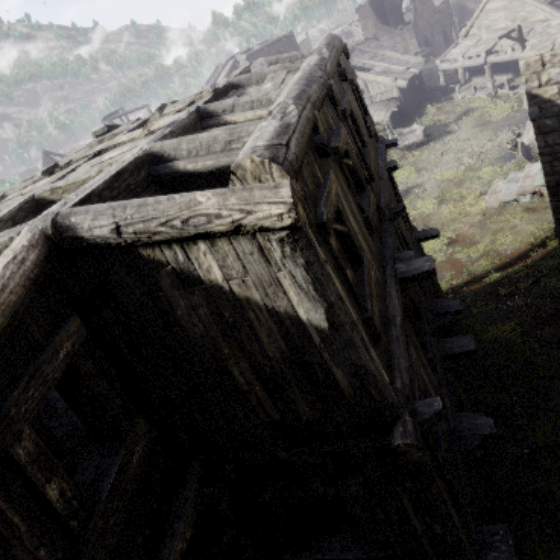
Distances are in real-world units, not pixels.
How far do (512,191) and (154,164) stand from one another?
1893 centimetres

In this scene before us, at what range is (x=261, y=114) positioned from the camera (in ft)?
25.5

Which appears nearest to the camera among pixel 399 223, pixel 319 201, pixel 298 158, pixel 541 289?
pixel 298 158

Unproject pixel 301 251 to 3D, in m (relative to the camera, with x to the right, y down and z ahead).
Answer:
(0.17, -0.27, 4.13)

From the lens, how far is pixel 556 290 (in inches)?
609

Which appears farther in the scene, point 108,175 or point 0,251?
point 108,175

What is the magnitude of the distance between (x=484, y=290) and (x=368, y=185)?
10.9 metres

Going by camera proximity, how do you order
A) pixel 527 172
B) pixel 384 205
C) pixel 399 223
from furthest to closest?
1. pixel 527 172
2. pixel 399 223
3. pixel 384 205

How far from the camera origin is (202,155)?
6099 millimetres

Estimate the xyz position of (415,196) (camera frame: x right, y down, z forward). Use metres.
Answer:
(6.84, -4.43, 25.09)

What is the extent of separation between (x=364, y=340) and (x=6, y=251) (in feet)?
10.9

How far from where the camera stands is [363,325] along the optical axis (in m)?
4.98

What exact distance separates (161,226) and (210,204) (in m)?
0.51

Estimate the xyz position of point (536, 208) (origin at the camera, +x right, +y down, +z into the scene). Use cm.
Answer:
(1009, -296, 1978)

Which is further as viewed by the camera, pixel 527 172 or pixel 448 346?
pixel 527 172

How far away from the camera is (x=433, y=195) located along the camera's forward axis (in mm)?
24448

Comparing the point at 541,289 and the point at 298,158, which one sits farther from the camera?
the point at 541,289

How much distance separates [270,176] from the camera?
3.99 meters

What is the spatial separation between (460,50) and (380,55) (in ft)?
22.7

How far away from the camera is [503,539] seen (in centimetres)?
652

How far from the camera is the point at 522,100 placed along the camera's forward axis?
30.4 metres

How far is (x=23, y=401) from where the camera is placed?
3733 mm

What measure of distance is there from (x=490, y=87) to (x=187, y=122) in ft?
105
